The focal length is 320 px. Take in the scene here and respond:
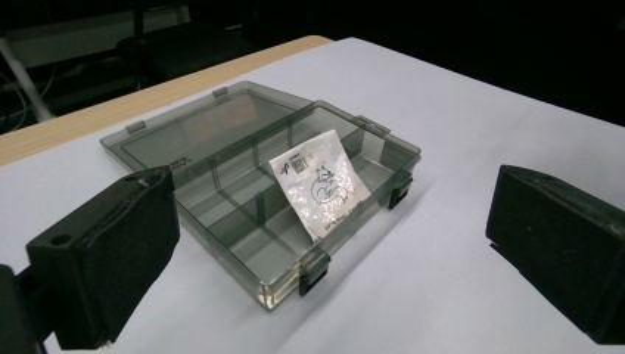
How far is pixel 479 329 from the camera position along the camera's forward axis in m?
0.218

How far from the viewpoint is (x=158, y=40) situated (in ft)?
3.660

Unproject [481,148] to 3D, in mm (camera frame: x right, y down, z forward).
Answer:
(202, -35, 381)

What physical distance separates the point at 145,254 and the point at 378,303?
0.643ft

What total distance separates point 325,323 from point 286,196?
109 millimetres

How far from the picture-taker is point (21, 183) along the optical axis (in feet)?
0.988

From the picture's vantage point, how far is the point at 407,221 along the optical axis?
0.955 ft

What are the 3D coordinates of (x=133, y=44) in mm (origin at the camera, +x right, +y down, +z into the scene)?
(-589, -434, 1043)

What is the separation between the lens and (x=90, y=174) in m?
0.314

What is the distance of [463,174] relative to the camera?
0.344 meters

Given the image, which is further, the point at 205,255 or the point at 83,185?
the point at 83,185

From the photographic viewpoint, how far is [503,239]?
3.29 inches

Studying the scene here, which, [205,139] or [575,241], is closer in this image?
[575,241]

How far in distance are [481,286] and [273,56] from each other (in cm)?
50.1

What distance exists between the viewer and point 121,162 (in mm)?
314

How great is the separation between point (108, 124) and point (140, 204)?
1.367 ft

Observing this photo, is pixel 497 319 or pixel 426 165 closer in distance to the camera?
pixel 497 319

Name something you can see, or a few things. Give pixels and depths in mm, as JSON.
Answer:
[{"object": "packet", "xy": [320, 183], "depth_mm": 278}]
